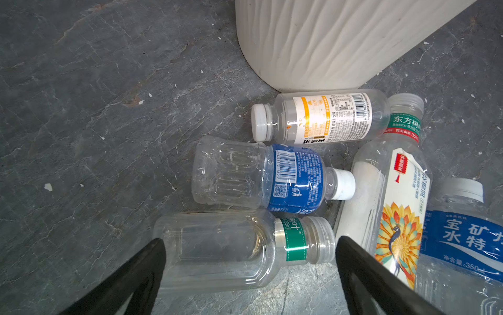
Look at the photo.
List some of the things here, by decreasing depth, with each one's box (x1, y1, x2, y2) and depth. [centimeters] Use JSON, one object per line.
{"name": "clear plastic bottle", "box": [252, 89, 390, 145], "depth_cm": 17.8}
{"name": "white ribbed bin", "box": [235, 0, 474, 92], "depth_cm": 16.6}
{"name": "clear plastic bottle", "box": [334, 93, 431, 289], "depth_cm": 15.5}
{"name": "clear plastic bottle", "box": [192, 136, 355, 214], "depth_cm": 15.4}
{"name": "clear plastic bottle", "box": [154, 209, 335, 294], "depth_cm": 14.4}

